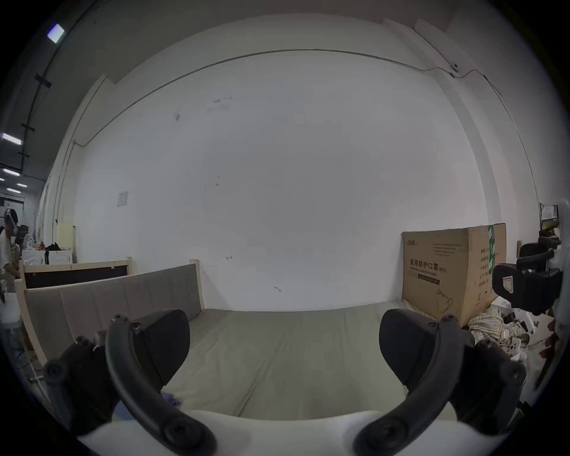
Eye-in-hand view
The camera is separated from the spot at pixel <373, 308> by 0.933 m.
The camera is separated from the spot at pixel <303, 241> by 1.100 m.
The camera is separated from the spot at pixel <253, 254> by 1.124 m.
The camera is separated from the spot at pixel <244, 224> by 1.142 m.
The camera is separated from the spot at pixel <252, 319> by 0.957 m.
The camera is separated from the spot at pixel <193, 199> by 1.193 m.
